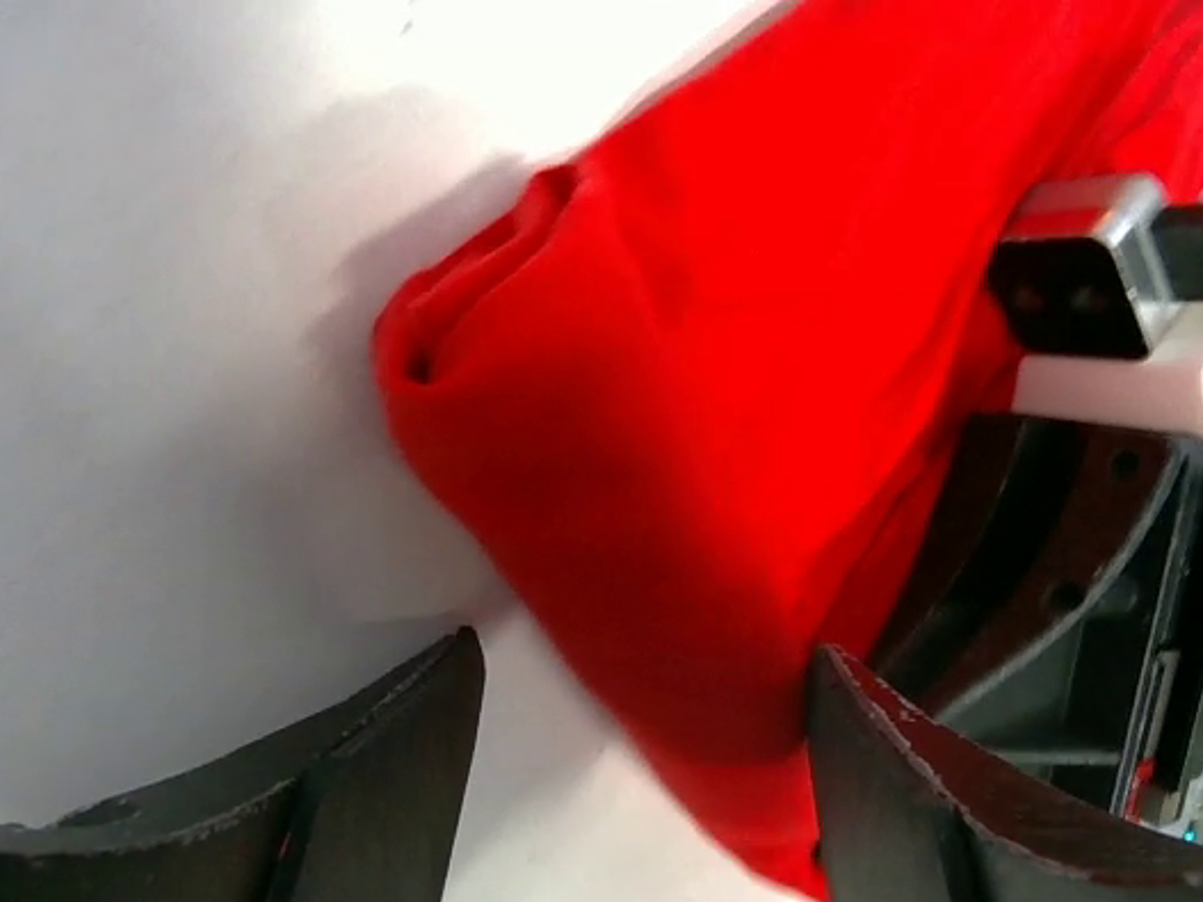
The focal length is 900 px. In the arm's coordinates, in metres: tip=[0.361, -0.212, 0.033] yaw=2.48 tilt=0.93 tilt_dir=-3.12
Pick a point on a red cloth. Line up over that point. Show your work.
Red cloth: pixel (761, 371)
Going straight down, the gripper lands at: (625, 653)
Offset right in the image ≈ 0.046 m
Offset up in the image ≈ 0.041 m
Image right, in the arm's axes = (cos(yaw), sin(yaw)) = (cos(2.48), sin(2.48)) = (-0.789, 0.614)
Image up, in the arm's axes = (-sin(yaw), cos(yaw)) = (-0.614, -0.789)
Move = offset right * image right + offset up * image up = 0.046 * (-0.789, 0.614) + 0.041 * (-0.614, -0.789) = (-0.061, -0.004) m
New position = tip + move = (0.361, -0.212) + (-0.061, -0.004) = (0.300, -0.216) m
Distance to move = sqrt((-0.061)^2 + (-0.004)^2) = 0.061 m
Already lined up (within 0.02 m)? 0.061 >= 0.02, so no
